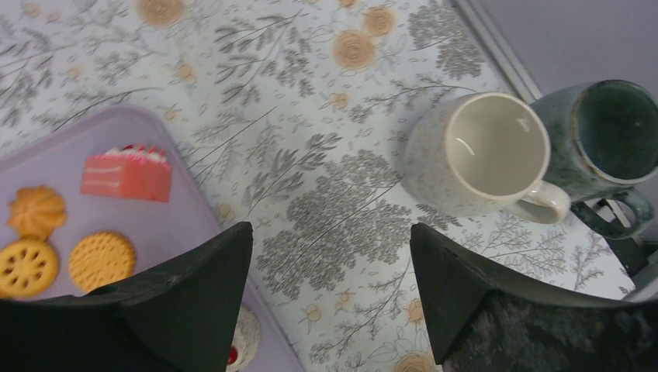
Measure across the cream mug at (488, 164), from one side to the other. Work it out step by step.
Physical size ≈ 8.7 cm
Edge pixels: (484, 213), (494, 92)
Size in the image = sqrt((494 - 484)^2 + (213 - 92)^2) = 121 px
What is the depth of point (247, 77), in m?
0.31
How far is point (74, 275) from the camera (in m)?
0.26
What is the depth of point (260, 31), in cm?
31.2
